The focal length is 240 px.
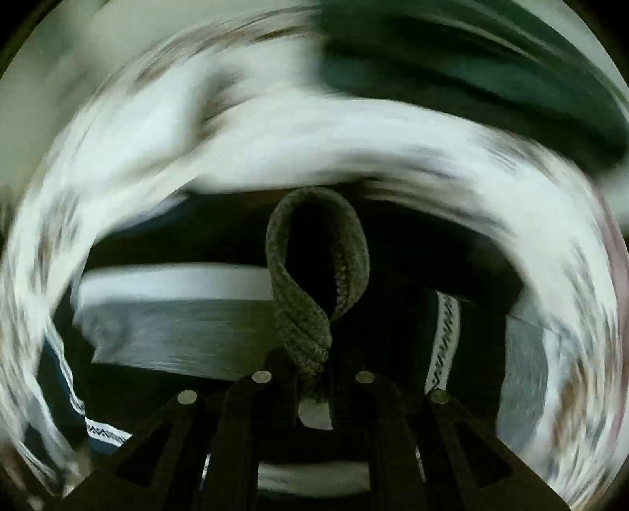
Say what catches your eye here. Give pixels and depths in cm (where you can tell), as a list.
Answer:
- sheet (314, 148): 18.0 cm
- blurred dark green mass (472, 78)
- garment (176, 326): 12.2 cm

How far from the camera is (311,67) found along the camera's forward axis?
224 mm

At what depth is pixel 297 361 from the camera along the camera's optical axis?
3.31 inches

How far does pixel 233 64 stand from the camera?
0.814ft

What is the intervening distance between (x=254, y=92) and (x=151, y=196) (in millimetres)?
156

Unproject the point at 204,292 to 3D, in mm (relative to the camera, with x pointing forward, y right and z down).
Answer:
(127, -62, 21)

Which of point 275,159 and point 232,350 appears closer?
point 232,350

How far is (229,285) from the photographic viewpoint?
12.8cm

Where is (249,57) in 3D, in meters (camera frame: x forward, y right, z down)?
(0.252, -0.092, -0.283)

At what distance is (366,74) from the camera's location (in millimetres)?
217

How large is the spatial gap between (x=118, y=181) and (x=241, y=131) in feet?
0.45

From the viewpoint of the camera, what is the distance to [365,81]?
0.22 meters

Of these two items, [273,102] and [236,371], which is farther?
[273,102]

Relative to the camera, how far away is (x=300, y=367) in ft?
0.27

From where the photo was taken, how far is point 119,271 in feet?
0.46

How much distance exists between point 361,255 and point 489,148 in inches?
8.58

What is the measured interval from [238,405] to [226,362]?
0.06m
